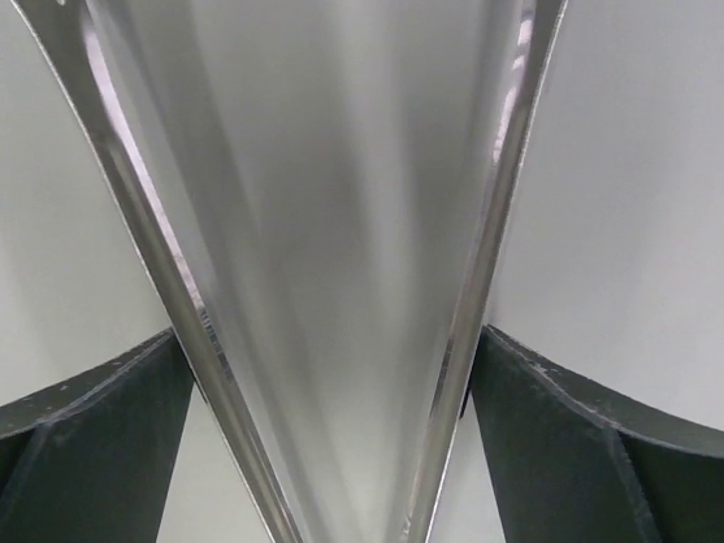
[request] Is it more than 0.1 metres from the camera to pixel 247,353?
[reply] yep
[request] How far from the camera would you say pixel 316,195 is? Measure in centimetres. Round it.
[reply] 14 centimetres
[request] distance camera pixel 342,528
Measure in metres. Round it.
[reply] 0.17 metres
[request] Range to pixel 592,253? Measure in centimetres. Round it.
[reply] 15 centimetres
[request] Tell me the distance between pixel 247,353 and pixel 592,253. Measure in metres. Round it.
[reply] 0.11 metres
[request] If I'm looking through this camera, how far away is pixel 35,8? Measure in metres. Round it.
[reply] 0.12 metres
